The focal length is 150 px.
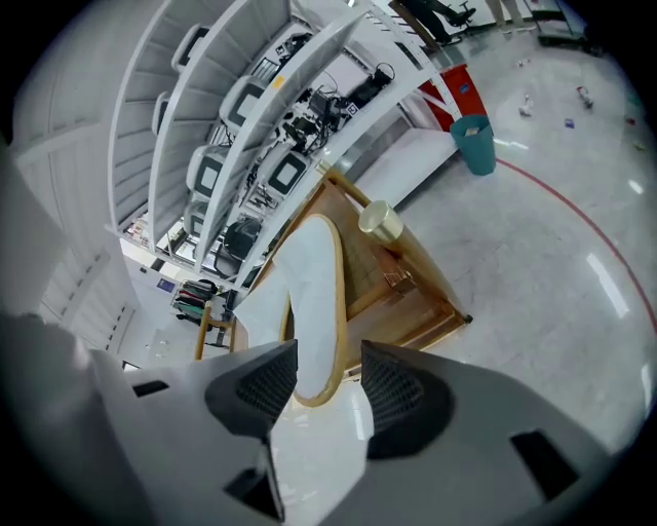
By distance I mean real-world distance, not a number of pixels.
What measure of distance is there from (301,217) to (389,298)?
281 mm

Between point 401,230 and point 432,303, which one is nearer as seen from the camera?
point 401,230

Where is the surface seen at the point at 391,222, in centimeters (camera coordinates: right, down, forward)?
(4.0, -2.8, 9.0)

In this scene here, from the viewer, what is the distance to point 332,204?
0.800 ft

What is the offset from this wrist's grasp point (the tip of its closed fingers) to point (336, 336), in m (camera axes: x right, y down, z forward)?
(0.014, 0.000, 0.006)

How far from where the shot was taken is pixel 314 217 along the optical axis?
9.69 inches

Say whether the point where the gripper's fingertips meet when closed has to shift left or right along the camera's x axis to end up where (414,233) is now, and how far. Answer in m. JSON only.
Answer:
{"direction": "right", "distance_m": 0.538}

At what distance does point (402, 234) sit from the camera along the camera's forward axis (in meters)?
0.10

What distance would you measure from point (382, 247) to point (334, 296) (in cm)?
6.0

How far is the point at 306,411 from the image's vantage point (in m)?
0.93

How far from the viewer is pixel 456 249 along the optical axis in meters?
0.63

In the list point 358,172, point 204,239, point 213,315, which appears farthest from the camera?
point 213,315

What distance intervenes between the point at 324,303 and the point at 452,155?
1.33 metres

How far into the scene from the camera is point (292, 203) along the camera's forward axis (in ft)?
2.80

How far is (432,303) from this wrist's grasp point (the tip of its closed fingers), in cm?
25.9

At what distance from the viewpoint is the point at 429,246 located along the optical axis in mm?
752

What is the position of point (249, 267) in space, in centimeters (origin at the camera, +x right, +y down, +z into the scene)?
(-59.5, 0.5, 113.9)

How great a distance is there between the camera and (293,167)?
834 millimetres

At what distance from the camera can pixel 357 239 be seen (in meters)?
0.16

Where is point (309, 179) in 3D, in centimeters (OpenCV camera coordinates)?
(-9.2, -47.9, 78.0)

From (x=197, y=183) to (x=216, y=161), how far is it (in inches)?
7.25

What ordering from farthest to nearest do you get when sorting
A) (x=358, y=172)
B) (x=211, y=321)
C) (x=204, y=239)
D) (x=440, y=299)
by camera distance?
1. (x=358, y=172)
2. (x=204, y=239)
3. (x=211, y=321)
4. (x=440, y=299)

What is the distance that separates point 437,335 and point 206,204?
5.180 ft

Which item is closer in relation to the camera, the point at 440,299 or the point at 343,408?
the point at 440,299

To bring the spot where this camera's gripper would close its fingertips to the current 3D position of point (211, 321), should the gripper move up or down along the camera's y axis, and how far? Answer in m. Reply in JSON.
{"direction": "down", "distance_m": 0.162}

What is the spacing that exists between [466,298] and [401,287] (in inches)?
27.74

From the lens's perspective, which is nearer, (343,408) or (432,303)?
(432,303)
